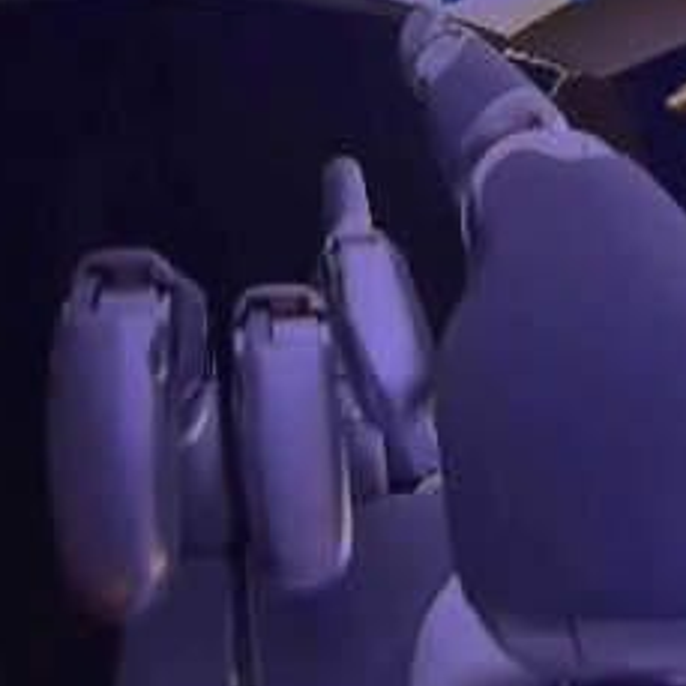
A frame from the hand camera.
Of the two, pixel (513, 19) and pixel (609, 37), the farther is pixel (609, 37).
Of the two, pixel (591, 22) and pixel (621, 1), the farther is pixel (591, 22).
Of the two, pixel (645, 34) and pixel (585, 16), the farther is pixel (645, 34).
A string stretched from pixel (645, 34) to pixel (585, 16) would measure 7.1 in.
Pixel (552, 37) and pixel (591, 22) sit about 1.7 in from each other.
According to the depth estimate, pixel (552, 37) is 12.5 in from the camera.
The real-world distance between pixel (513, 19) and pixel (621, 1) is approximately 4.7 in.
